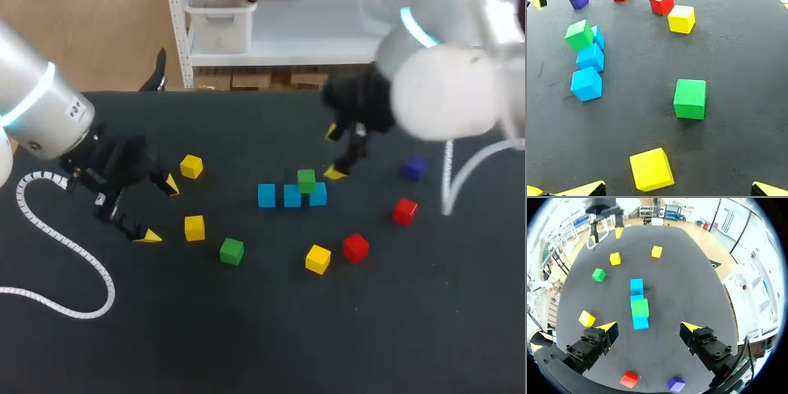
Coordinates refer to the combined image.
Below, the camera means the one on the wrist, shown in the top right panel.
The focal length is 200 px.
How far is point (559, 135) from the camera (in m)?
0.226
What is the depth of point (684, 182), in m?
0.184
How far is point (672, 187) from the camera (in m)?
0.183
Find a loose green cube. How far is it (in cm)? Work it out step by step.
Location: (689, 98)
Endpoints: (689, 79), (689, 118)
Span in the image = 118 − 79 = 39 px
Actual span ≈ 4.0 cm
Depth = focal length × actual span / span in the image = 200 × 4.0 / 39 = 20.5 cm
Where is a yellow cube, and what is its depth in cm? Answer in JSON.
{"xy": [651, 169], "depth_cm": 16.5}
